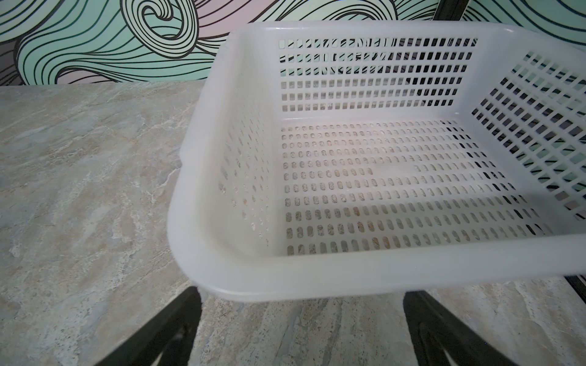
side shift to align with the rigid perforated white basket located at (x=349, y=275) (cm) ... right: 2
